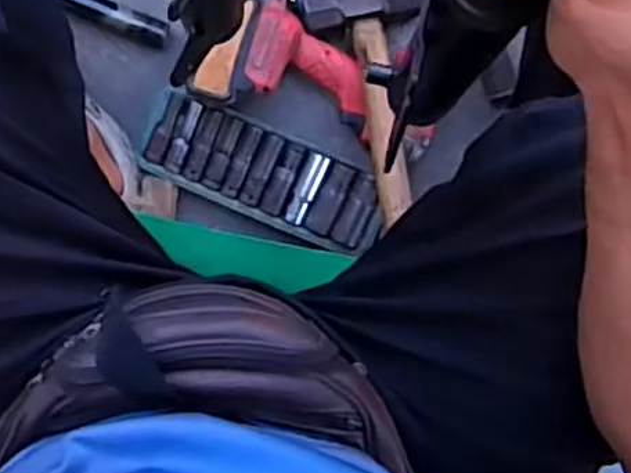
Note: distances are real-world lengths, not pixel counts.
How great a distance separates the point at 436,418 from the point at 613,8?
1.059ft

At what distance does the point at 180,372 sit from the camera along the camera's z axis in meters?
0.450

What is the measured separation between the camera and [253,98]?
2.912 feet

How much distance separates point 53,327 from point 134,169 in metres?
0.397

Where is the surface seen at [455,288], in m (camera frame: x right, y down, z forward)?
(0.077, 0.029, 0.477)

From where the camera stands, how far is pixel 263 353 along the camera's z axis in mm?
468

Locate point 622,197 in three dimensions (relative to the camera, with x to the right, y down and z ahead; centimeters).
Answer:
(11.1, -1.4, 31.7)

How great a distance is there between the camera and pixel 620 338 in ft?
1.173

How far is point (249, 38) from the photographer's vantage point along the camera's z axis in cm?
82.1

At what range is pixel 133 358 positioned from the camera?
0.441 m

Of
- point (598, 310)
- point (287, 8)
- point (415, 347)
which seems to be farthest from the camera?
point (287, 8)

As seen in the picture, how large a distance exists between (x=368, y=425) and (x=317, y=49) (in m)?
0.460

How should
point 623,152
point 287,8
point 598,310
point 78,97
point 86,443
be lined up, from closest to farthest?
point 623,152, point 598,310, point 86,443, point 78,97, point 287,8

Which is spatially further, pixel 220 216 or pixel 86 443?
pixel 220 216

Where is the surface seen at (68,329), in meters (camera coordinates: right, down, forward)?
(-0.152, 0.058, 0.508)

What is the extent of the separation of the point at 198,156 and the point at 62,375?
471 mm

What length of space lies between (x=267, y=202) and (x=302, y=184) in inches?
1.65

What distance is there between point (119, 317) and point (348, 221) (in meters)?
0.491

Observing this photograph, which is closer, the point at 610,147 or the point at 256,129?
the point at 610,147

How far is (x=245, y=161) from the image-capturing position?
896 mm

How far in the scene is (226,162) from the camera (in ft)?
2.944

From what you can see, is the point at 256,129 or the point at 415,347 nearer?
the point at 415,347

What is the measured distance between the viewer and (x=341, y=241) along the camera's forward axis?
2.981 ft
